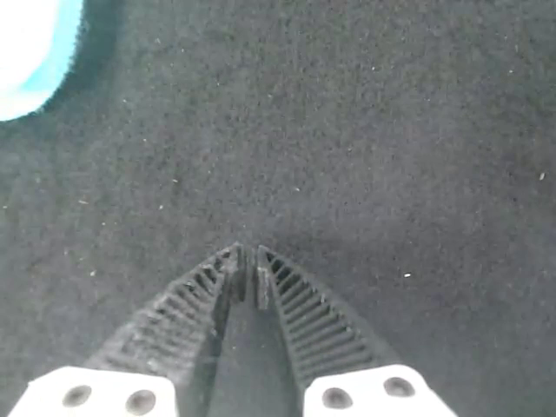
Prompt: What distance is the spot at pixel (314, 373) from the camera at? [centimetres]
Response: Somewhere near 8.2 cm.

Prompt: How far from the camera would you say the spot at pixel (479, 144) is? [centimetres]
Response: About 14.9 cm.

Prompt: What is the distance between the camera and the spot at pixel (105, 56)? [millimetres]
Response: It's roughly 153 mm from the lens.

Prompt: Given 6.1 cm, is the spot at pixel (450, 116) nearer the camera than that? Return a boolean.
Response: False

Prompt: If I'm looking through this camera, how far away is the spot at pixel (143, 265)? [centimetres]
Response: 15.0 cm from the camera.

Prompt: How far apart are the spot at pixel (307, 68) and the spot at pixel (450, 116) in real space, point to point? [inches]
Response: Roughly 2.3 in in a straight line.

